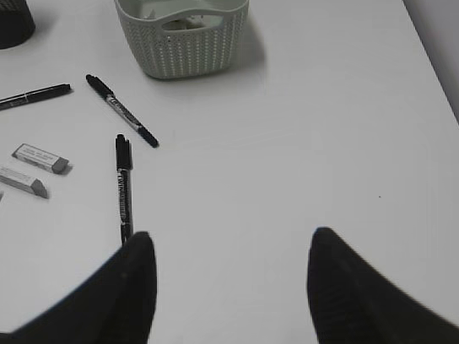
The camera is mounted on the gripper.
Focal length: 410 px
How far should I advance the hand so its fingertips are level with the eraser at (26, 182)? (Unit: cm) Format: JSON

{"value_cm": 26.4}

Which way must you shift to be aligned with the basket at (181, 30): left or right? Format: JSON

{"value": "left"}

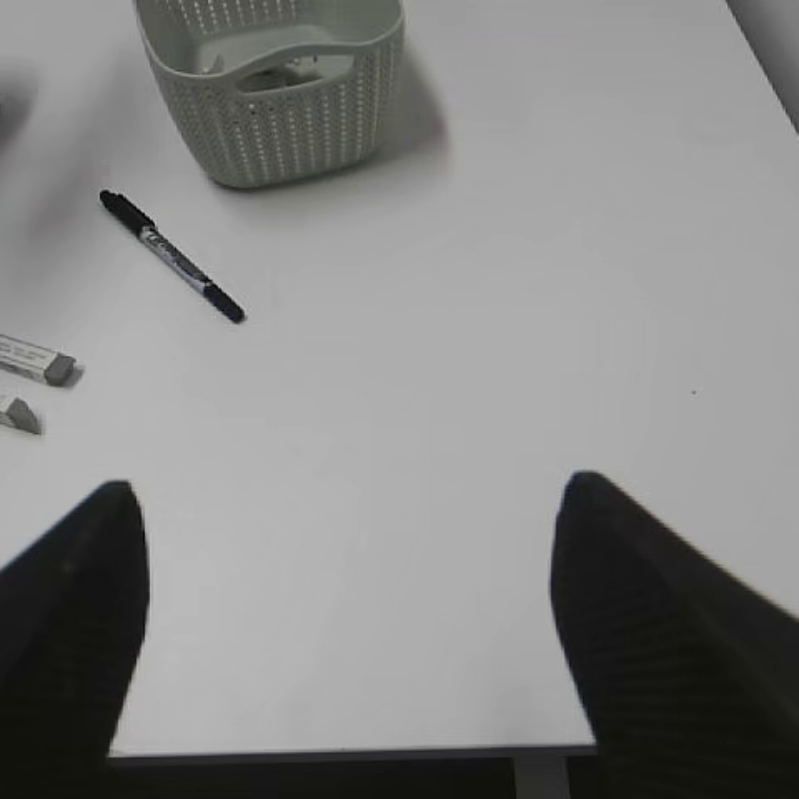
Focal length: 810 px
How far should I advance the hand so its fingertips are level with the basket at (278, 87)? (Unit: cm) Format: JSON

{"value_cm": 42.4}

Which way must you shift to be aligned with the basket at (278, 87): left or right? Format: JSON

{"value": "left"}

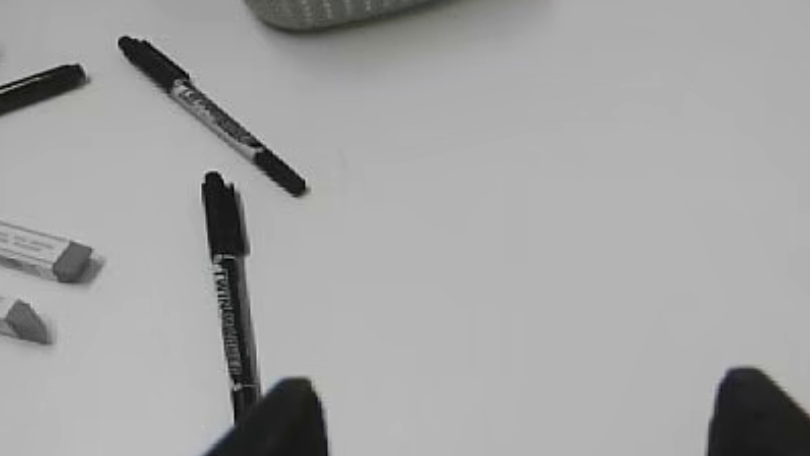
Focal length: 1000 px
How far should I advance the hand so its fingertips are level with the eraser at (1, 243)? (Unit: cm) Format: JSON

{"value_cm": 29.1}

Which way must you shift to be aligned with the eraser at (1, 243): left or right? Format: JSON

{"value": "left"}

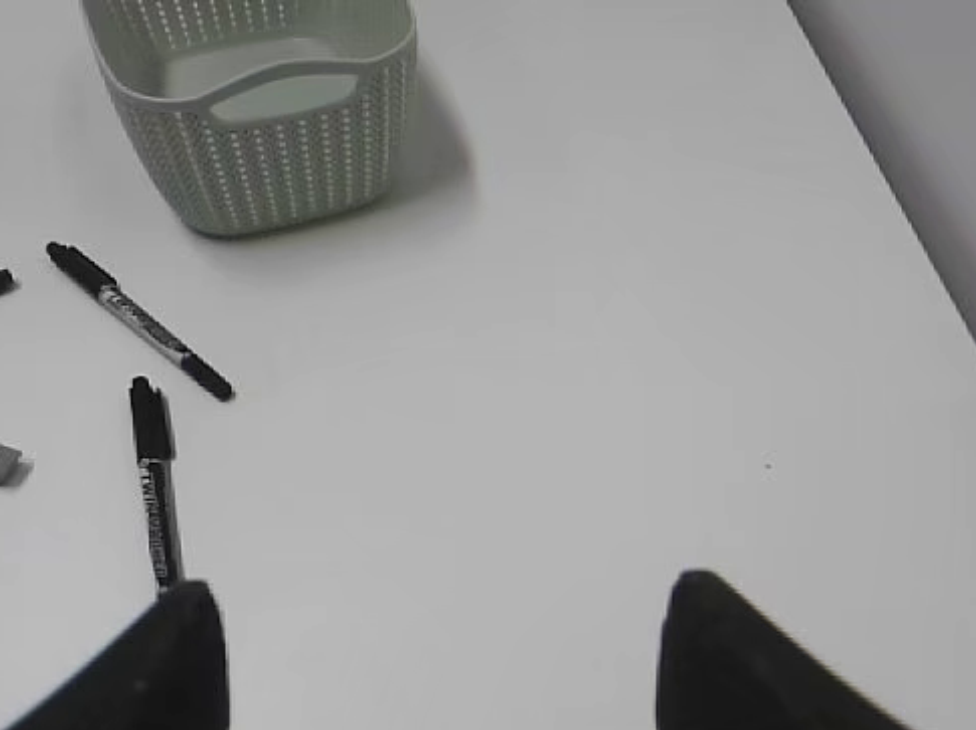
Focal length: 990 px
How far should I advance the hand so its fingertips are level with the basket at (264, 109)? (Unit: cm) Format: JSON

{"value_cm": 42.5}

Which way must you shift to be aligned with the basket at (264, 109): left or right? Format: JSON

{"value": "left"}

